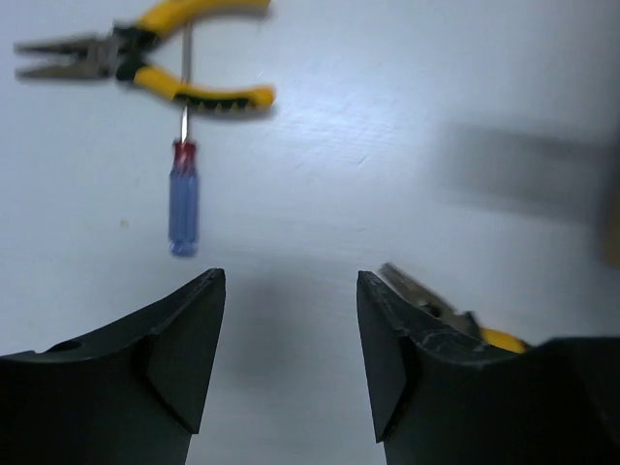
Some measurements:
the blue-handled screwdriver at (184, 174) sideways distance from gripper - Left: 7 cm
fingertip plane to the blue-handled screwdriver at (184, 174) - 10 cm
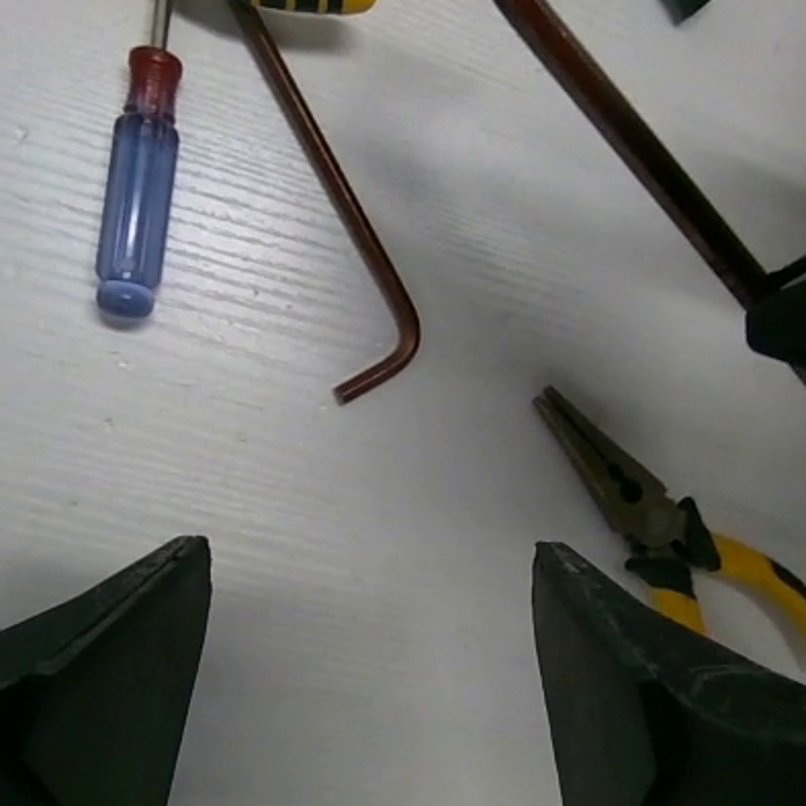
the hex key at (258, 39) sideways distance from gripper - Left: 4 cm
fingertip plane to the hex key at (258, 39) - 16 cm
